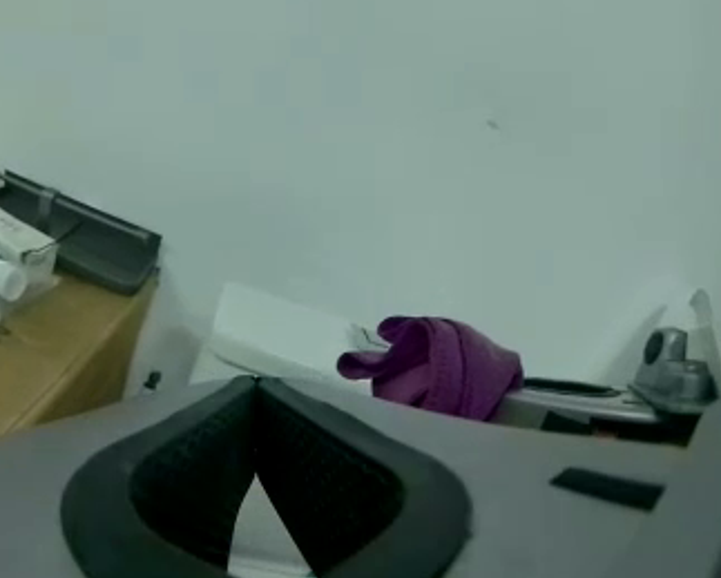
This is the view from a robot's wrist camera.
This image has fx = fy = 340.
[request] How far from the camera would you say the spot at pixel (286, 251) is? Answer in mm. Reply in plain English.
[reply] From the viewpoint of this photo, the spot at pixel (286, 251) is 488 millimetres away.
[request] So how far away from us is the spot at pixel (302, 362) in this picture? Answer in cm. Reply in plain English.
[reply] In this image, the depth of the spot at pixel (302, 362) is roughly 31.5 centimetres.
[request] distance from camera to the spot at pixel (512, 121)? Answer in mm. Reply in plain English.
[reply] In this image, the depth of the spot at pixel (512, 121) is roughly 502 millimetres.
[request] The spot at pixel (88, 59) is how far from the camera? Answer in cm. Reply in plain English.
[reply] The spot at pixel (88, 59) lies at roughly 30.1 centimetres from the camera.
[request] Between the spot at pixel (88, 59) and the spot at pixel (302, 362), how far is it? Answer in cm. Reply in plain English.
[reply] In the real scene, the spot at pixel (302, 362) and the spot at pixel (88, 59) are separated by 51.1 centimetres, point to point.
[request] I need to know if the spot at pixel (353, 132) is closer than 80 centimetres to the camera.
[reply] yes
